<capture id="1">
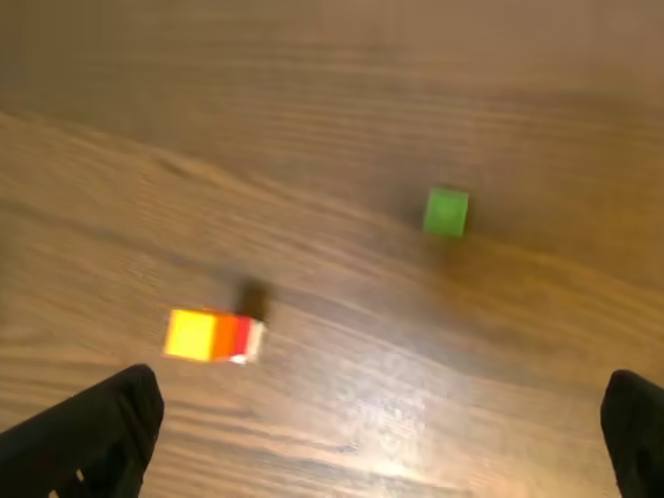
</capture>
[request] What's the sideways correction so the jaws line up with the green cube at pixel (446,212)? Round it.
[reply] right: 3 centimetres
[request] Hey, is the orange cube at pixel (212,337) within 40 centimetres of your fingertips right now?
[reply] yep
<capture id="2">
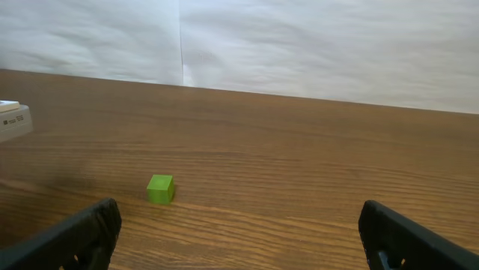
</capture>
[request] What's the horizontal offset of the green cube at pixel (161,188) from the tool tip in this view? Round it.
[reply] left: 11 centimetres
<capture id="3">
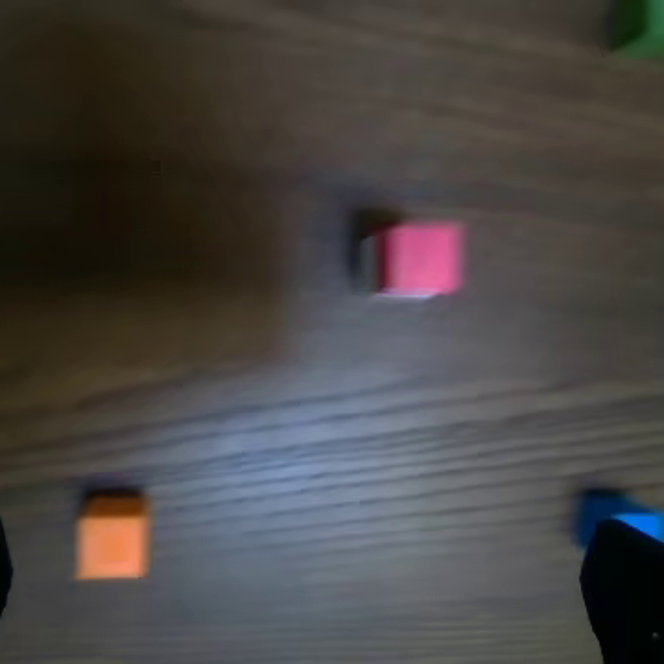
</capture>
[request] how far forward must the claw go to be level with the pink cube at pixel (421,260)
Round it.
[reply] 16 centimetres
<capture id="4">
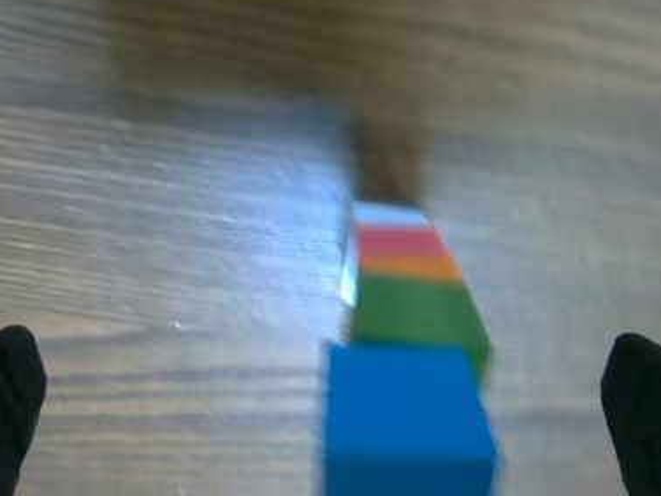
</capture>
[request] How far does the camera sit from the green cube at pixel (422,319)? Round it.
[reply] 12 centimetres
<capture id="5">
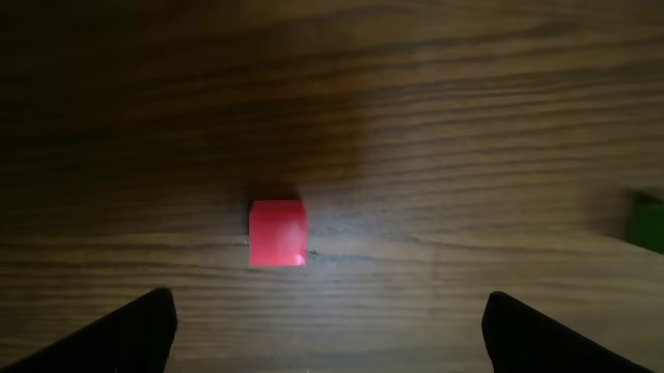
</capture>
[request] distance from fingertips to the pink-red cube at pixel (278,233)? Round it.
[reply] 6 centimetres
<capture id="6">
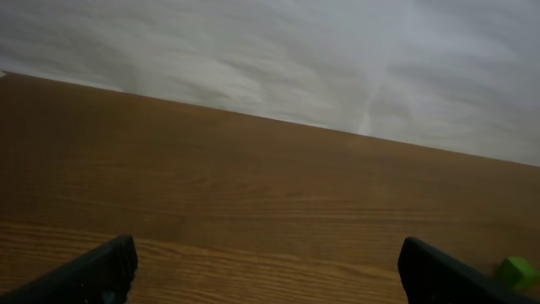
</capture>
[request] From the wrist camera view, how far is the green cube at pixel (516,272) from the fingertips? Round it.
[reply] 40 centimetres
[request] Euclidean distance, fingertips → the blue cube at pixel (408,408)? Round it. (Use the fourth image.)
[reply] 2 centimetres
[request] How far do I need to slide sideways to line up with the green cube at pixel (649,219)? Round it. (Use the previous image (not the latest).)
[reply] right: 19 centimetres
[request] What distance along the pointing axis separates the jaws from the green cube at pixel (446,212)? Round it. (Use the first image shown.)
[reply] 23 centimetres
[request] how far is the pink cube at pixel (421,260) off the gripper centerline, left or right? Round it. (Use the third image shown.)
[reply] right: 5 centimetres
